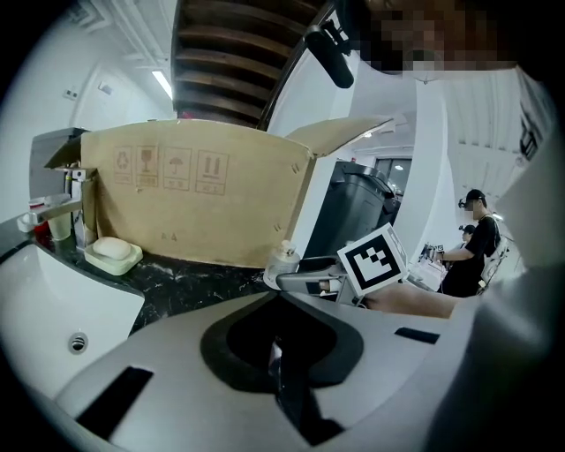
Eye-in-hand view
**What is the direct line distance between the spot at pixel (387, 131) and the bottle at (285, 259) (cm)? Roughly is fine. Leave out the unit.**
757

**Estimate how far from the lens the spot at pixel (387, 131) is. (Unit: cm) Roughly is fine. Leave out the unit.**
430

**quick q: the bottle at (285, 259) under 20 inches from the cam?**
yes

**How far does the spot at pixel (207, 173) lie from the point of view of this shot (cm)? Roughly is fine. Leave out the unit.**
20

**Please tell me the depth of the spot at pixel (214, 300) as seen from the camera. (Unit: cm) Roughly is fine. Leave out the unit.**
20

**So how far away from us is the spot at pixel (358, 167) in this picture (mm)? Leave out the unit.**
631

